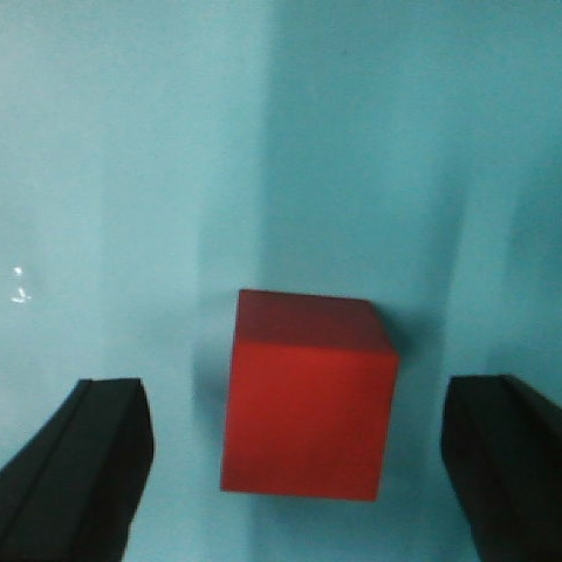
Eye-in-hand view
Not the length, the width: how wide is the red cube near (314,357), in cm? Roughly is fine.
3 cm
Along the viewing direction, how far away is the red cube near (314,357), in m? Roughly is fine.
0.12 m
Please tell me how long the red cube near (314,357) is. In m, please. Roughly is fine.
0.05 m
